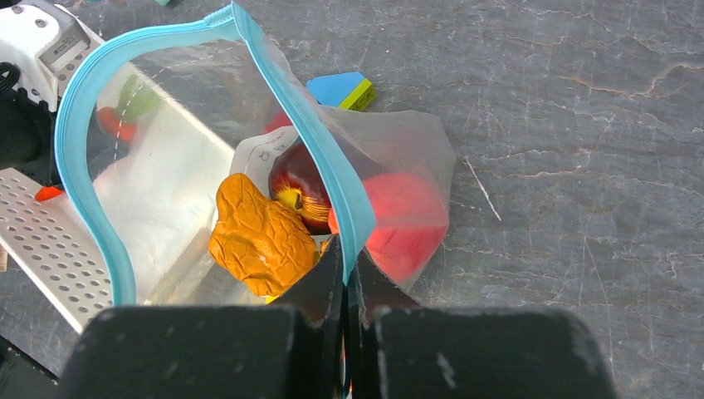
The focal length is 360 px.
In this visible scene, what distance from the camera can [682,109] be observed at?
322 mm

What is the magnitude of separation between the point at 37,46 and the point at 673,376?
0.56 metres

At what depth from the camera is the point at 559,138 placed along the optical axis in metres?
0.34

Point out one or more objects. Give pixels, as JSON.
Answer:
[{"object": "zipper", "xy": [314, 146]}]

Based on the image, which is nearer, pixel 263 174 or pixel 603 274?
pixel 263 174

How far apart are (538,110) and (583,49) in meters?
0.07

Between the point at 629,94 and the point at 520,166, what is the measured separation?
0.391 feet

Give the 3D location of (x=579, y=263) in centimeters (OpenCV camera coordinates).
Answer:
(20.8, 5.7, 32.3)

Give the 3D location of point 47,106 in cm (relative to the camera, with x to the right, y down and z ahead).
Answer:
(-23.0, -7.1, 27.0)

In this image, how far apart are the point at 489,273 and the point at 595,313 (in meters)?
0.10

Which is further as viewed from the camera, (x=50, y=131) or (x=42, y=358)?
(x=42, y=358)

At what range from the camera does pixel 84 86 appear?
0.16 m

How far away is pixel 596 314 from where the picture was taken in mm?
316

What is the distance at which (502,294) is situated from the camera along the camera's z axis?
331 millimetres

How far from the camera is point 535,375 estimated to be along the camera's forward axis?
1.19 inches

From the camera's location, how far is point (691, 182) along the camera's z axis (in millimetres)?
314

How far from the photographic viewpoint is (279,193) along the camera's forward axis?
0.846ft

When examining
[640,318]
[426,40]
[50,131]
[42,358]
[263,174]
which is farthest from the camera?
[42,358]
